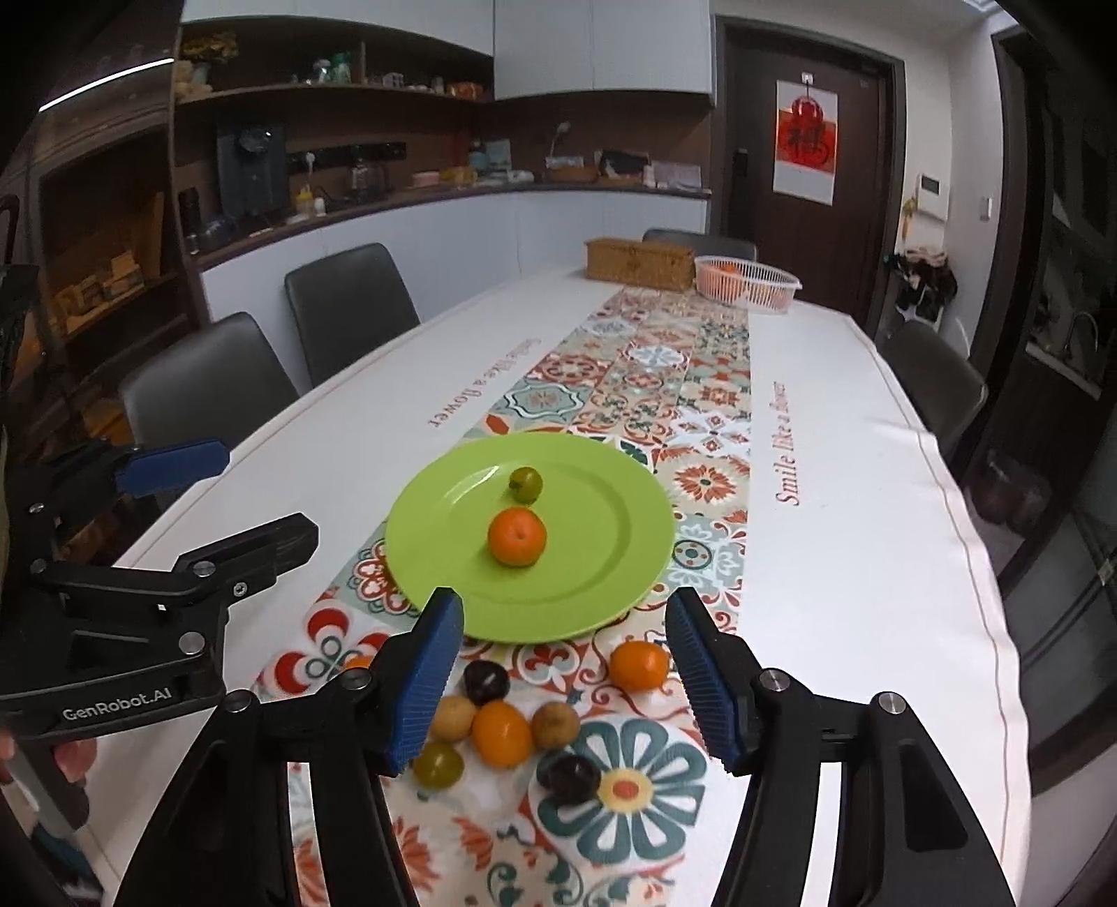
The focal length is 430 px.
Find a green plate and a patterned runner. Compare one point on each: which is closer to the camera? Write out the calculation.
Green plate: pixel (607, 518), depth ≈ 34.3 cm
Patterned runner: pixel (649, 379), depth ≈ 54.9 cm
Compare the depths: 34.3 < 54.9
Answer: green plate
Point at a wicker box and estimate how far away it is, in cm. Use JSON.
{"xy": [657, 266], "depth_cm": 91.0}
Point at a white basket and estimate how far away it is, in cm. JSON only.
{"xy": [734, 281], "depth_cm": 80.4}
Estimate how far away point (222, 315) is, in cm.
71.6
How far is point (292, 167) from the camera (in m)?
0.999
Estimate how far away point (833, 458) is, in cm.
41.8
